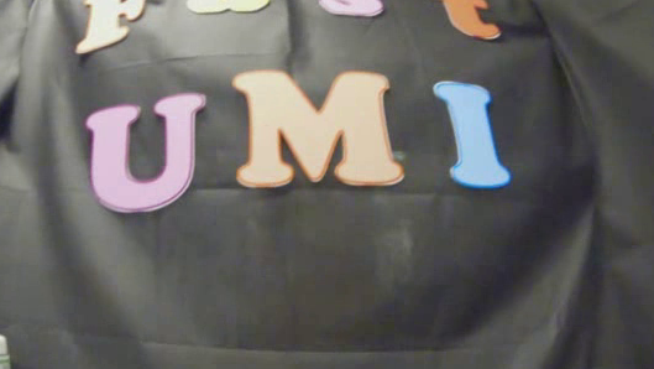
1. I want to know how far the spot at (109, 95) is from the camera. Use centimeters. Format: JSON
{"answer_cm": 87.2}
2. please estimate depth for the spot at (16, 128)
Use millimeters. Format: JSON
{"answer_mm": 828}
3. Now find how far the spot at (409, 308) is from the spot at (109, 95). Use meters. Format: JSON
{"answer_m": 0.875}
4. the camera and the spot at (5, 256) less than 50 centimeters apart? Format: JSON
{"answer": false}
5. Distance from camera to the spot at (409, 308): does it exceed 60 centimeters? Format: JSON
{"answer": true}
